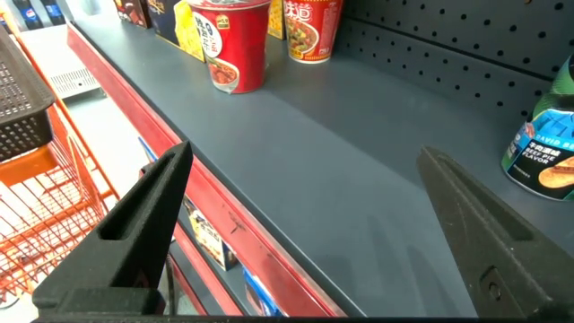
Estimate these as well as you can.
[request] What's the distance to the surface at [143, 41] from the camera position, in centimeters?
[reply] 46.6
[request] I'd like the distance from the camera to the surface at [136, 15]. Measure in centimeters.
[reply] 52.2
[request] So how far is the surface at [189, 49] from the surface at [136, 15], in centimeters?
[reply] 18.1
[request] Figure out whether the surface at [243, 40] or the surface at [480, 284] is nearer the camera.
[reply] surface at [480, 284]
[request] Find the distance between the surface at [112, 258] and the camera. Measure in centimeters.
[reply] 7.0
